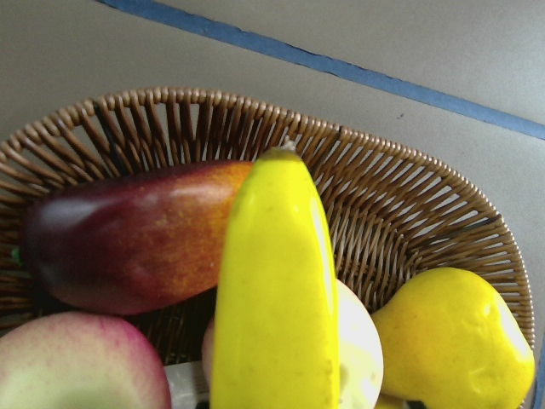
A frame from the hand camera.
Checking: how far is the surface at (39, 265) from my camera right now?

15.0 centimetres

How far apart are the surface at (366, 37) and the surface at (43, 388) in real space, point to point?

23.6 centimetres

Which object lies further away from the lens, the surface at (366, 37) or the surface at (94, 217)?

the surface at (366, 37)

